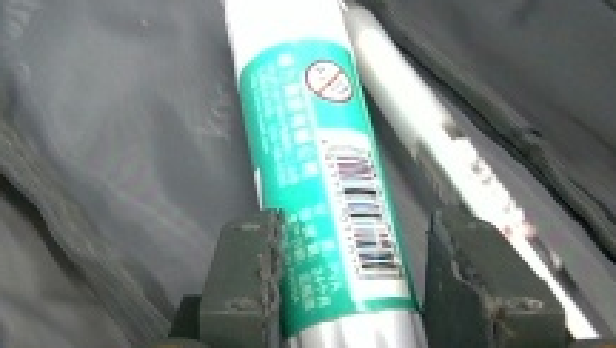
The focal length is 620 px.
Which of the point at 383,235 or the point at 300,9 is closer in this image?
the point at 383,235

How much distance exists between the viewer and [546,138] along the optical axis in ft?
0.460

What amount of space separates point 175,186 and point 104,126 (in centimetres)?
2.0

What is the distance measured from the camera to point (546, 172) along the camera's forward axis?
0.451ft

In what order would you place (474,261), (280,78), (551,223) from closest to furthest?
(474,261) < (280,78) < (551,223)

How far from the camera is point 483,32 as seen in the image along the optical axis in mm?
144

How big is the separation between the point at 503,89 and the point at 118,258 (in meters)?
0.093

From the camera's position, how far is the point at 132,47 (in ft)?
0.469

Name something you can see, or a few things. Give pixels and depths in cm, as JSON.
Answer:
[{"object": "case", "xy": [44, 126], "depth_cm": 12.5}]

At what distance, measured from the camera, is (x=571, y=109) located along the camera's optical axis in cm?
13.4

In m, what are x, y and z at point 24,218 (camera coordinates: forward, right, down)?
(0.114, -0.053, 0.008)

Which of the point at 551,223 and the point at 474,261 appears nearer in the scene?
the point at 474,261

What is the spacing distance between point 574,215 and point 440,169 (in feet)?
0.128

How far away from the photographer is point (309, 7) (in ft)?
0.408

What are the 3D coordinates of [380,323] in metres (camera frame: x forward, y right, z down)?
(0.090, 0.011, 0.022)

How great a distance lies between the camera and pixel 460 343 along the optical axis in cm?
8.0

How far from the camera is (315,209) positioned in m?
0.098
